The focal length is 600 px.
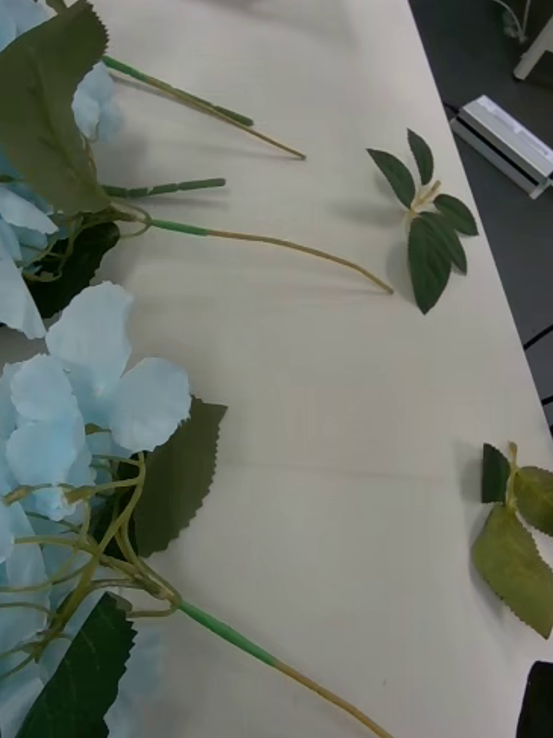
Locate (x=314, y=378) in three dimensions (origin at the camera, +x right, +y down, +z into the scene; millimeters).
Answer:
(22, 5, 347)

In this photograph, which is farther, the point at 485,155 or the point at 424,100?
the point at 485,155

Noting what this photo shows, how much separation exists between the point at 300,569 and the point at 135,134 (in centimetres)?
30.5

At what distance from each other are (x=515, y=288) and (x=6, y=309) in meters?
1.764

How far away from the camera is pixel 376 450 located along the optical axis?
33.5 cm

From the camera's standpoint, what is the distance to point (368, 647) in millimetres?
274

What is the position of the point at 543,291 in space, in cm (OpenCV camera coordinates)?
(80.7, -23.4, 182.2)

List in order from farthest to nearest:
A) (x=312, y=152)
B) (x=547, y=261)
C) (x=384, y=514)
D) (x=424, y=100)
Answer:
(x=547, y=261) > (x=424, y=100) > (x=312, y=152) > (x=384, y=514)

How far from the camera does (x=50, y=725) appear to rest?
0.170 meters

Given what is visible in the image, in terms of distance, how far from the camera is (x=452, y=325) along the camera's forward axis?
1.358 ft

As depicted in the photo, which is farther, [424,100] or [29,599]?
[424,100]

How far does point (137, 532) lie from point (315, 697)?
0.106 meters

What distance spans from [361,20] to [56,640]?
63.6 centimetres

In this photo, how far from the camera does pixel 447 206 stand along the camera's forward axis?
18.91 inches

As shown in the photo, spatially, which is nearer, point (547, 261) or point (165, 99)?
point (165, 99)

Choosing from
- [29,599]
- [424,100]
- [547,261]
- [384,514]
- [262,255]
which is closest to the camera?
[29,599]

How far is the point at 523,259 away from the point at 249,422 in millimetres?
1776

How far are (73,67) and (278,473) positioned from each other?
0.204 metres

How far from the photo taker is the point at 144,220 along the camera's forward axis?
14.22 inches

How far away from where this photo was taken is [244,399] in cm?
32.3

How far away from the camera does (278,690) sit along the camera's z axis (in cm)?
25.0

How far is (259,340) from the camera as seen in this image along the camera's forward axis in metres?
0.348

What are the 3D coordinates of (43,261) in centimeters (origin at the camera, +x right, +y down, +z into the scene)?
(-11.1, -5.1, 28.2)
